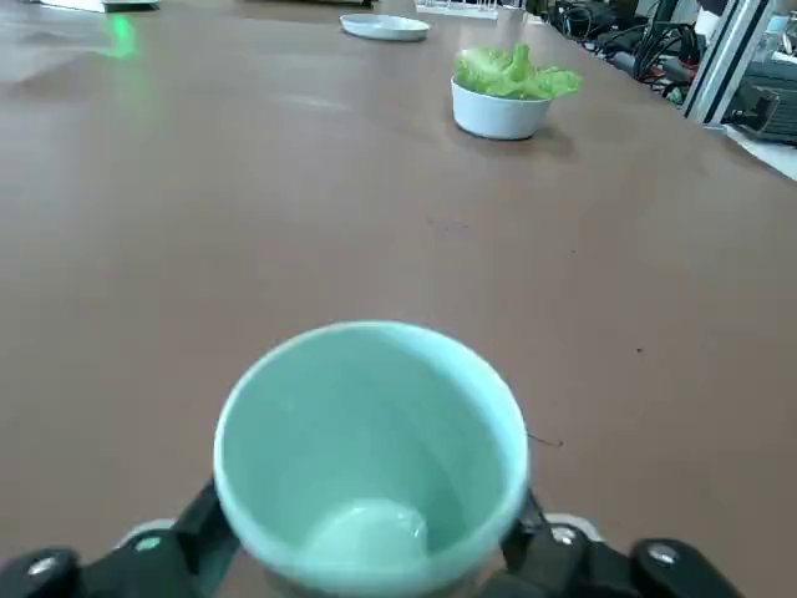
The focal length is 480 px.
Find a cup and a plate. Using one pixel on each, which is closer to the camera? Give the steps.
Cup: pixel (371, 447), depth ≈ 16.8 cm
Plate: pixel (364, 25), depth ≈ 92.0 cm
Compare the depths: 16.8 < 92.0
Closer to the camera: cup
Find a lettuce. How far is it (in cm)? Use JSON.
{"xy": [491, 71], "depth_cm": 57.3}
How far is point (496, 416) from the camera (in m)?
0.134
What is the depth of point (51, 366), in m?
0.228
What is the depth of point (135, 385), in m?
0.224
